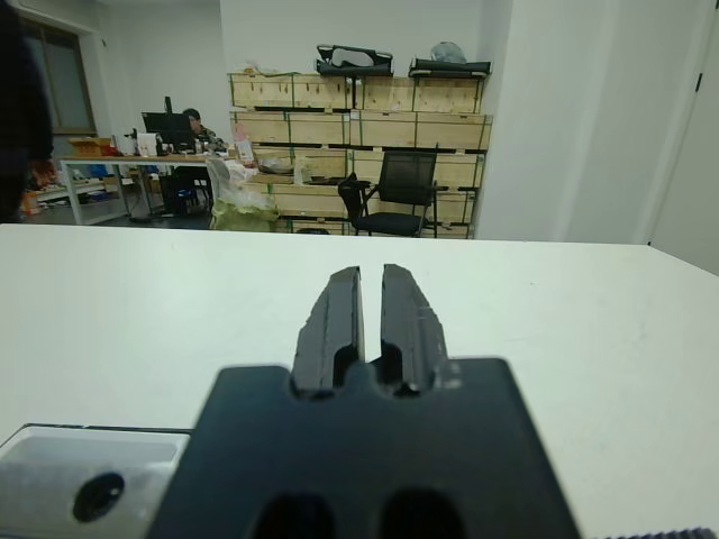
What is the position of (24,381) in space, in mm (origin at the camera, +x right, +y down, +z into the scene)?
(-273, 73, 253)

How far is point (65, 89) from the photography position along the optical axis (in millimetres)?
3862

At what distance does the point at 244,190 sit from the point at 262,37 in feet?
4.77

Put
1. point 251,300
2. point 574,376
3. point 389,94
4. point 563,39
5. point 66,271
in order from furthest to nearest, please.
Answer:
point 389,94, point 563,39, point 66,271, point 251,300, point 574,376

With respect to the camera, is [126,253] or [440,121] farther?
[440,121]

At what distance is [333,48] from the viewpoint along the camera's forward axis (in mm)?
2557

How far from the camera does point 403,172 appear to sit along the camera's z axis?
2516mm

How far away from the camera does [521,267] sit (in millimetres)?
517

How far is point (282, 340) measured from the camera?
315 millimetres

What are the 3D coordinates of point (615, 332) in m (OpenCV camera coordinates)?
(0.252, 0.046, 0.344)

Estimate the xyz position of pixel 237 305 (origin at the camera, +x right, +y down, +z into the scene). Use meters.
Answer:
(-0.153, 0.020, 0.381)

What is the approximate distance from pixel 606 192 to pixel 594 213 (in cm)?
16.2

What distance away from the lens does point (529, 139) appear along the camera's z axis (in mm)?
2421

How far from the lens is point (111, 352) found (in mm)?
293

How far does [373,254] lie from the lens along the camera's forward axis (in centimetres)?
56.5

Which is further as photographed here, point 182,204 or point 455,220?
point 182,204

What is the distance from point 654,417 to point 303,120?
3.07 metres

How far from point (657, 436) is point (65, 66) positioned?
5.93 metres

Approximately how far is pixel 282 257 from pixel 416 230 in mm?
1791

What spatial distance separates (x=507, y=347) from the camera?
0.31 m

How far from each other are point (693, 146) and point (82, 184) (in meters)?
5.35

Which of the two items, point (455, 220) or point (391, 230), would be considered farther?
point (455, 220)

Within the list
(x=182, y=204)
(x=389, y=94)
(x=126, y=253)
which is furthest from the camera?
(x=182, y=204)
